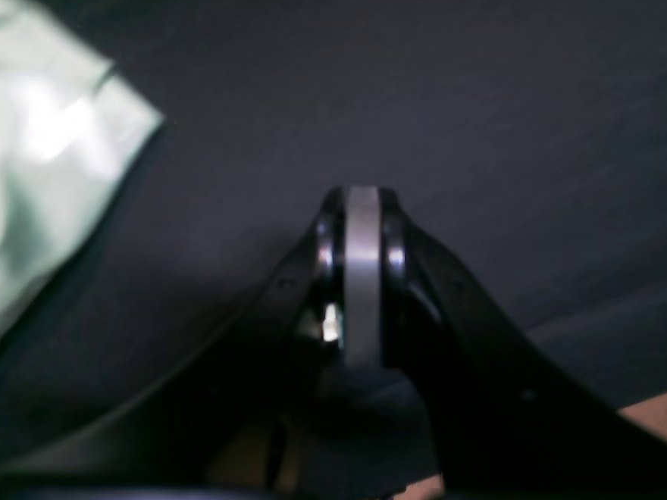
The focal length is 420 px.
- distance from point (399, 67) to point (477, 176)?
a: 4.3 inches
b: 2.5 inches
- b
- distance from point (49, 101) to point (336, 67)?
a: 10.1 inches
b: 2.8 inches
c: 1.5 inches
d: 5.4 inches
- d
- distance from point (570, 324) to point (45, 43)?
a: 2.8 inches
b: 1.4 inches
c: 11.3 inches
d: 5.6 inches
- c
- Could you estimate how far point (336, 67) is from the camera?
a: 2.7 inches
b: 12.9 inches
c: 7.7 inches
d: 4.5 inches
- c
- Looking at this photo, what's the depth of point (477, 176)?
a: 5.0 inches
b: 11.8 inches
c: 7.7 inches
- c
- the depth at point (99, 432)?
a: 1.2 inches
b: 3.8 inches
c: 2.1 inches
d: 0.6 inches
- c
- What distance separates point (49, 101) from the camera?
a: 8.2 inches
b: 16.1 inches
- a
